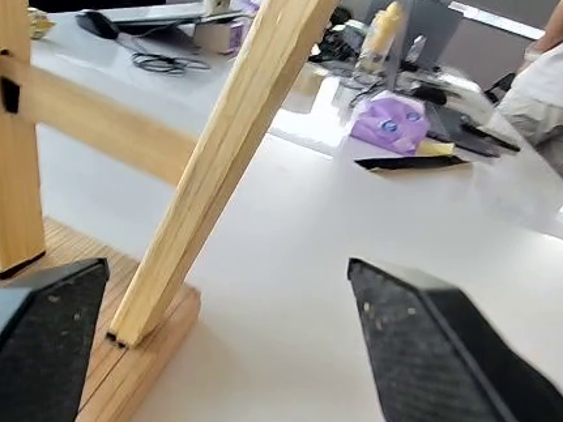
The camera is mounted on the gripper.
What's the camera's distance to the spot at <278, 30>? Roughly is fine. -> 0.13 m
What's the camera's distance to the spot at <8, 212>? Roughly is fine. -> 0.21 m
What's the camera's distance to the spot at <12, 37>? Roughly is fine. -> 0.19 m
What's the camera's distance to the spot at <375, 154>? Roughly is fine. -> 0.63 m
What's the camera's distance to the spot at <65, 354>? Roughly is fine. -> 0.08 m
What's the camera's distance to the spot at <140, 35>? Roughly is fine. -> 0.80 m
